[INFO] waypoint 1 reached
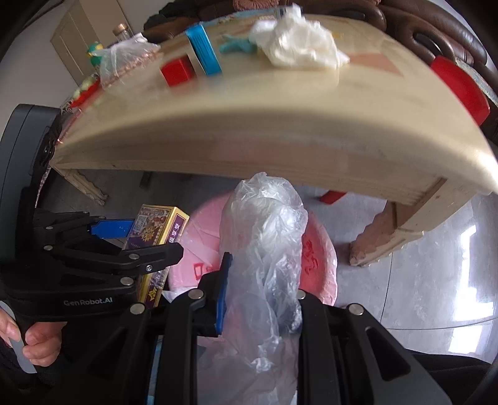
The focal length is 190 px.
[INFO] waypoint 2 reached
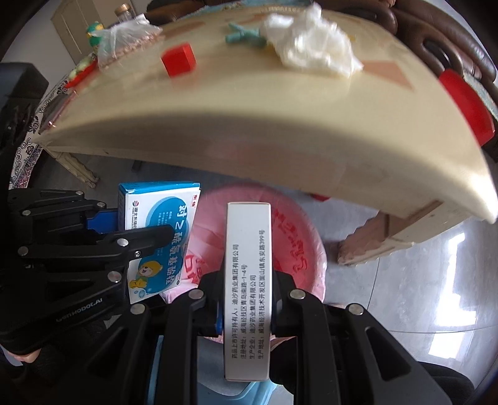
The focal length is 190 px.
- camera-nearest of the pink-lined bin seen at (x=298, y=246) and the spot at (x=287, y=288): The spot at (x=287, y=288).
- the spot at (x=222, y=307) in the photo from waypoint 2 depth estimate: 77 millimetres.
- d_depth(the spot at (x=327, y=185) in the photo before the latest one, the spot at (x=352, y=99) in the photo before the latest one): 81 millimetres.
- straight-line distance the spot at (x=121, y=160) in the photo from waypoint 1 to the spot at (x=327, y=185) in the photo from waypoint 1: 306 millimetres.
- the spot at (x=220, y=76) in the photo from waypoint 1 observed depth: 167 millimetres.
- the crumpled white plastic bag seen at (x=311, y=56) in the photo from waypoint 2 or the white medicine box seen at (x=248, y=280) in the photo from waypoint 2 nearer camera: The white medicine box.
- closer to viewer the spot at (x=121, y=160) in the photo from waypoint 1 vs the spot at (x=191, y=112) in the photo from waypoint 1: The spot at (x=191, y=112) in the photo from waypoint 1.
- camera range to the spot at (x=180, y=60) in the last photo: 145 millimetres.
